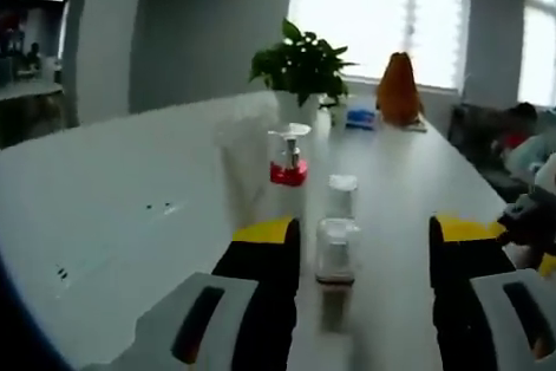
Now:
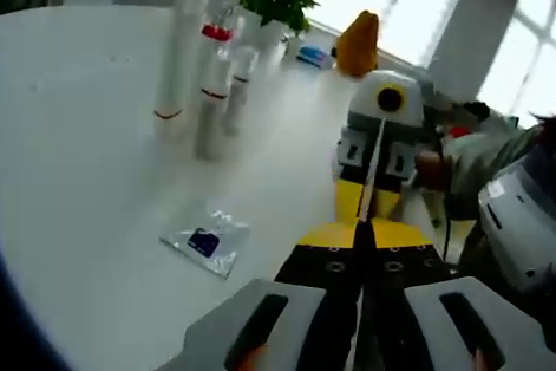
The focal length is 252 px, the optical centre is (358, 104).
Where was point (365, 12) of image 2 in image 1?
[395, 54]
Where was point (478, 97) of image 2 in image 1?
[519, 98]
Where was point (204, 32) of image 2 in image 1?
[274, 179]
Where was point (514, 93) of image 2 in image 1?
[550, 81]
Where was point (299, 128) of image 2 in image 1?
[405, 229]
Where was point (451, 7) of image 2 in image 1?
[465, 18]
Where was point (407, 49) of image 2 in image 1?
[437, 74]
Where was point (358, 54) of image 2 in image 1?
[401, 100]
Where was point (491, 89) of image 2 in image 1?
[528, 85]
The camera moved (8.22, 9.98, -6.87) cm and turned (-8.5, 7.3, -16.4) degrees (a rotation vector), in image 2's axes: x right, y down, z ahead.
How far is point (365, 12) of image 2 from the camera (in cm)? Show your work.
Same point in image 1: (395, 54)
Lens distortion: small
With the camera's turn undone = (395, 54) rotated by (8.5, -7.3, 16.4) degrees = (382, 24)
Shift in x = 382 − 365 = 17 px
Pixels from centre = 382 − 358 = 24 px
Depth = (focal length × move right − pixels from centre × move ahead) / shift = (252 × 8.22 − 24 × (-6.87)) / 17 = (2071.44 − (-164.88)) / 17 = 2236.32 / 17 = 131.5 cm
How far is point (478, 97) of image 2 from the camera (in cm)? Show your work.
Same point in image 1: (519, 98)
Lens distortion: too large to triangulate
Estimated depth ≈ 248.0 cm
